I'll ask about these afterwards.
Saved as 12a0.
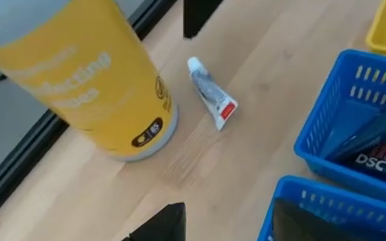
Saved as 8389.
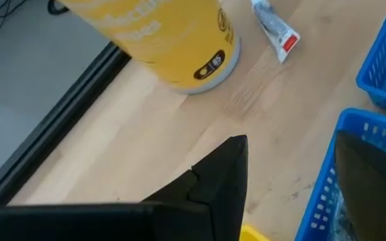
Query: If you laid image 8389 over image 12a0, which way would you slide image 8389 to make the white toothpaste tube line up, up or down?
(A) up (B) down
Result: B
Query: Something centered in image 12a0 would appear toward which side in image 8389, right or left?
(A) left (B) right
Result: B
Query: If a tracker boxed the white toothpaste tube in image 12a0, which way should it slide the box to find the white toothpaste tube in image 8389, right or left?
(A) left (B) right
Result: B
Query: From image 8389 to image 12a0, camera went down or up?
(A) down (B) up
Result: B
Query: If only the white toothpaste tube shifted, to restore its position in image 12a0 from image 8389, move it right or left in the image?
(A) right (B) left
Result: B
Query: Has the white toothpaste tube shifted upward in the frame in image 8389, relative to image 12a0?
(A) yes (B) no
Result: A
